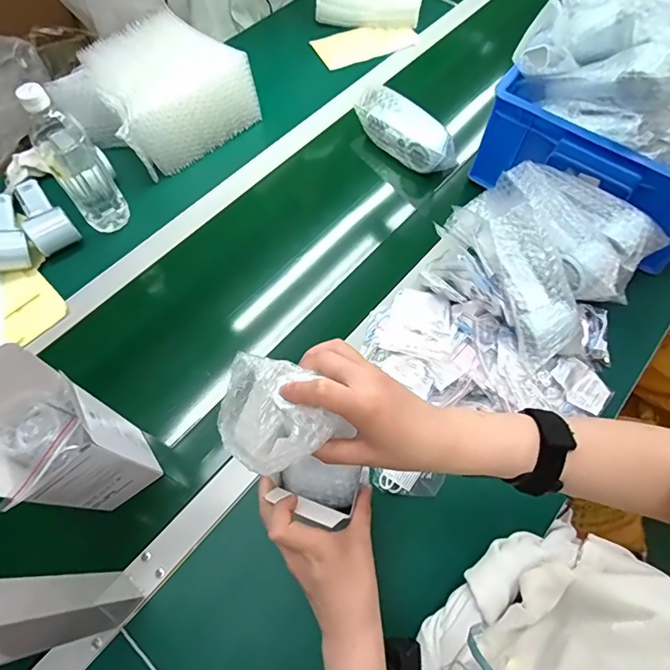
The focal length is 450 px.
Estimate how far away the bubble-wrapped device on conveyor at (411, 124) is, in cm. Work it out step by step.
Edge pixels: (359, 98), (455, 166)
Real span ≈ 20.2 cm
Span in the image = √((455 − 359)² + (166 − 98)²) = 118 px
Distance from the camera = focal length × real span ÷ span in the image = 450 × 20.2 ÷ 118 = 77.0 cm
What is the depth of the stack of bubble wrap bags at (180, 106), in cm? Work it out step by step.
Edge pixels: (142, 18), (208, 153)
Real span ≈ 25.5 cm
Span in the image = √((208 − 142)² + (153 − 18)²) = 150 px
Distance from the camera = focal length × real span ÷ span in the image = 450 × 25.5 ÷ 150 = 76.5 cm
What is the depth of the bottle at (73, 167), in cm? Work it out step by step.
Edge pixels: (19, 86), (123, 227)
Real span ≈ 24.8 cm
Span in the image = √((123 − 19)² + (227 − 86)²) = 175 px
Distance from the camera = focal length × real span ÷ span in the image = 450 × 24.8 ÷ 175 = 63.8 cm
